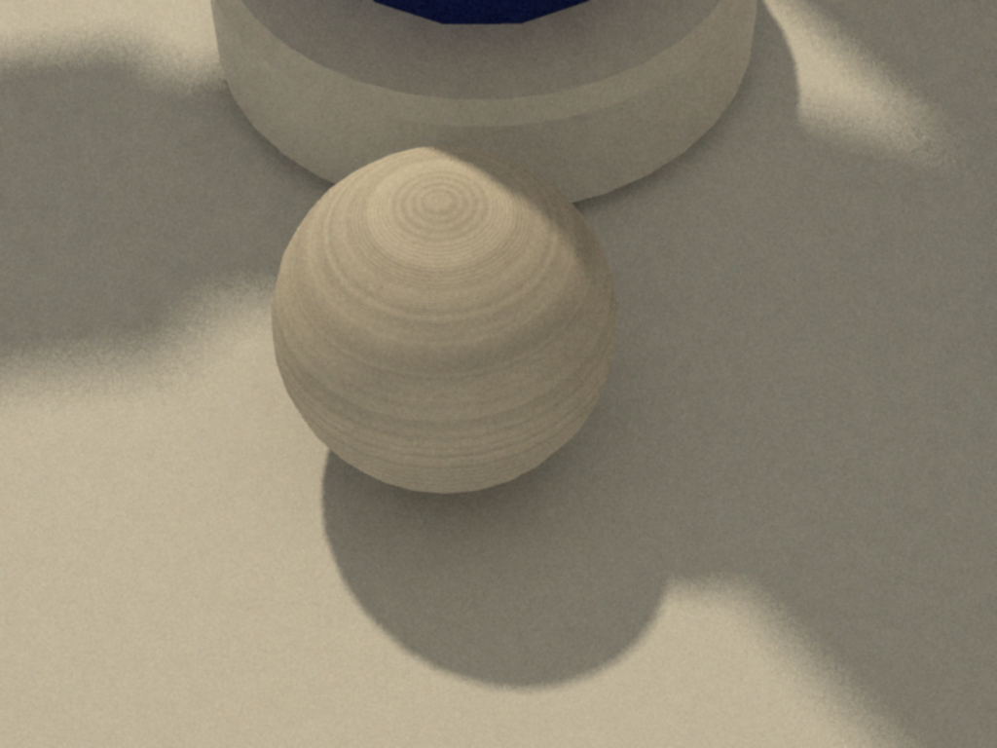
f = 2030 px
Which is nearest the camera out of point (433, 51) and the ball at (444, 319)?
The ball at (444, 319)
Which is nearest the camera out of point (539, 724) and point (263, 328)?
Point (539, 724)
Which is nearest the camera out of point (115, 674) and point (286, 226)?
Point (115, 674)
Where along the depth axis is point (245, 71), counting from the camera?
454 millimeters
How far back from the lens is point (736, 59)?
462 millimeters
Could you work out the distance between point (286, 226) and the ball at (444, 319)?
104 millimeters
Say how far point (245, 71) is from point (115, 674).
144 millimeters
